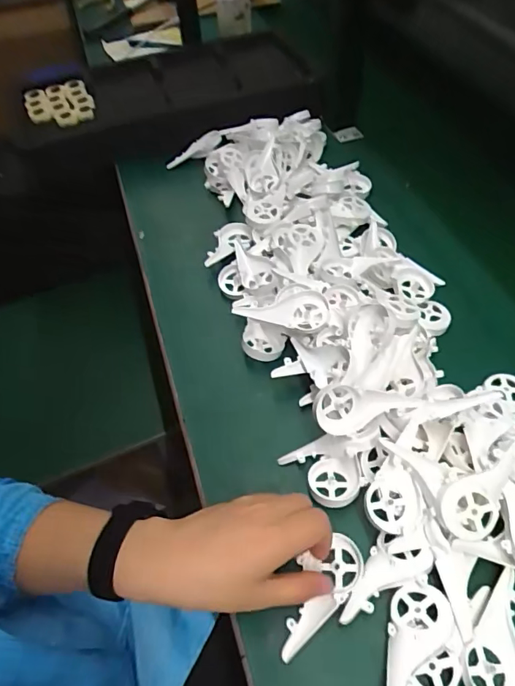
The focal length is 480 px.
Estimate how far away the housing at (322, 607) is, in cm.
37.3
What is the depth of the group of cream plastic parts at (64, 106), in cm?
78.6
